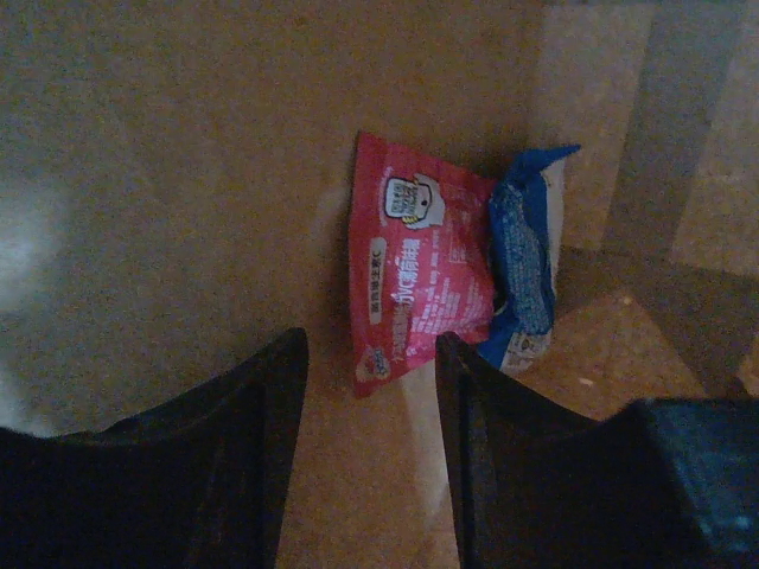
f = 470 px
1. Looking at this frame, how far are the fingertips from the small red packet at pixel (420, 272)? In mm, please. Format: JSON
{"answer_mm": 40}
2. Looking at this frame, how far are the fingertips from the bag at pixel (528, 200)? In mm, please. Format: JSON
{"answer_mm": 120}
